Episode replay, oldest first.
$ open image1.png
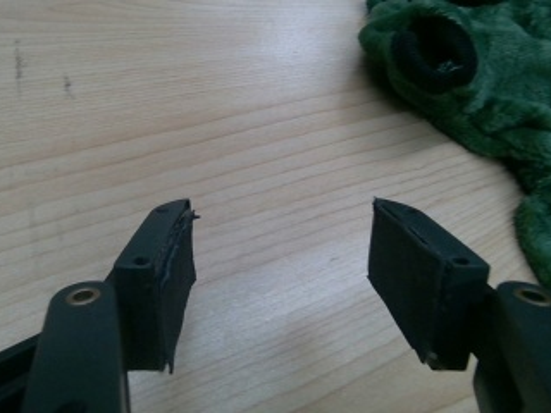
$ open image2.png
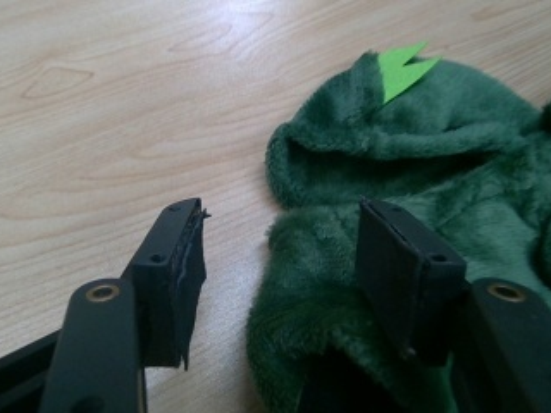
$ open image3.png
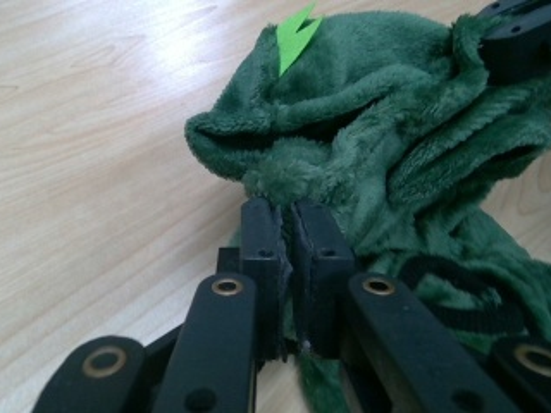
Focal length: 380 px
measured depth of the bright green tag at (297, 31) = 6.0 inches
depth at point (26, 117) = 8.8 inches
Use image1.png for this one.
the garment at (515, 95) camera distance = 7.6 inches
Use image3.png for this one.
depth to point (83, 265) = 7.1 inches
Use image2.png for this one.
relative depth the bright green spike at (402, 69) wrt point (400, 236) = 3.0 inches
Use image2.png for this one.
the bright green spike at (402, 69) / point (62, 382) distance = 6.1 inches
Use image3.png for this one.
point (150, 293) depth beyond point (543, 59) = 1.4 inches
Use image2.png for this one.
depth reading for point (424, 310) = 2.8 inches
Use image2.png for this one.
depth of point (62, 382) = 1.8 inches
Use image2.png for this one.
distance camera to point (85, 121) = 5.9 inches
